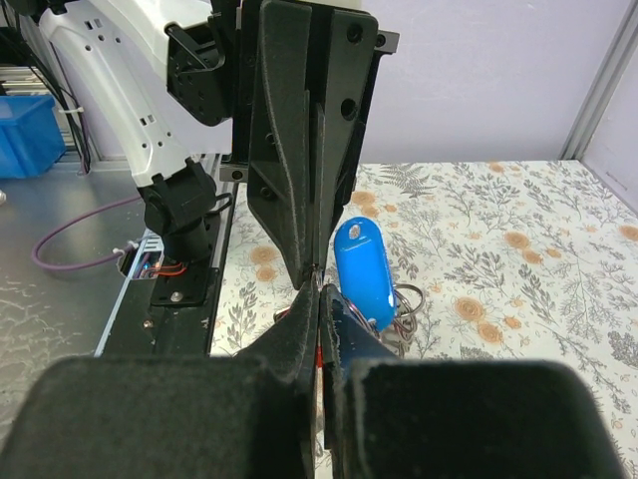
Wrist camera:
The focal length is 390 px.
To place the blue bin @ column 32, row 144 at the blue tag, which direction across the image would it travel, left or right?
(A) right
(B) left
A
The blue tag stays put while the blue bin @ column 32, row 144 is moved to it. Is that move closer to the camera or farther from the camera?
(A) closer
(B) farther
A
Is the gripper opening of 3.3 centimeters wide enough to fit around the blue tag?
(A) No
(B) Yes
B
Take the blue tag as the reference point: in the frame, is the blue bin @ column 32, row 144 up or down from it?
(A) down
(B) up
B
